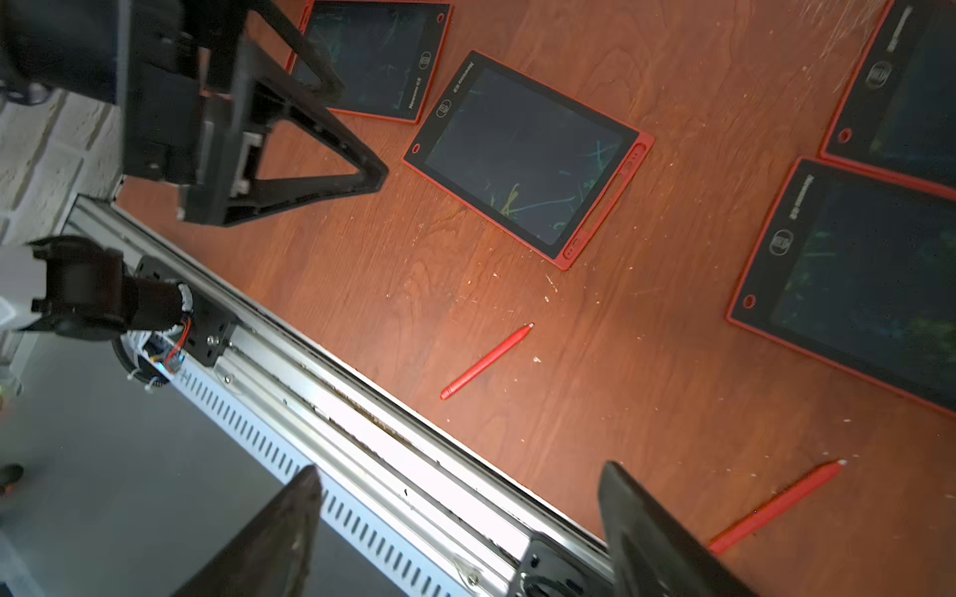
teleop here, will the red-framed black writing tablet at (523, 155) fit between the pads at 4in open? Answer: no
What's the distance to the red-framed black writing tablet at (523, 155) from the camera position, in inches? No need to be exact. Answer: 14in
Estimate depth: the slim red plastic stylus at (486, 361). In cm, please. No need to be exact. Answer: 33cm
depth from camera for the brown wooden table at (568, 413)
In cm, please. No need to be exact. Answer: 31cm
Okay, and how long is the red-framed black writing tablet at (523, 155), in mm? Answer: 221mm
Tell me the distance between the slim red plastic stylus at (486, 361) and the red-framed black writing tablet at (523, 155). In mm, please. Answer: 201mm
